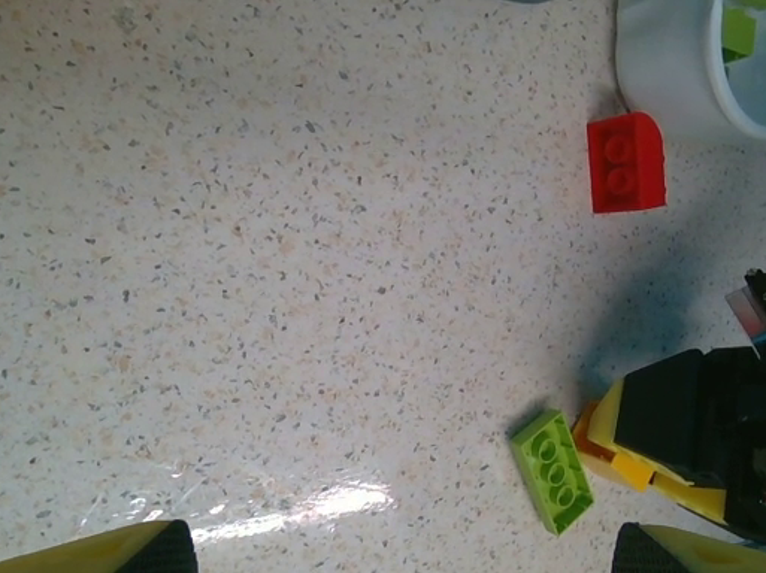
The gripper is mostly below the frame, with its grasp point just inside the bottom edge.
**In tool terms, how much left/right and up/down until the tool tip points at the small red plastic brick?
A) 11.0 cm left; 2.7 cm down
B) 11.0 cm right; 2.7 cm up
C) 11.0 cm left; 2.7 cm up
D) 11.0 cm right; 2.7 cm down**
B) 11.0 cm right; 2.7 cm up

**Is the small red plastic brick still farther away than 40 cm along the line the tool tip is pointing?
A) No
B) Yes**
A) No

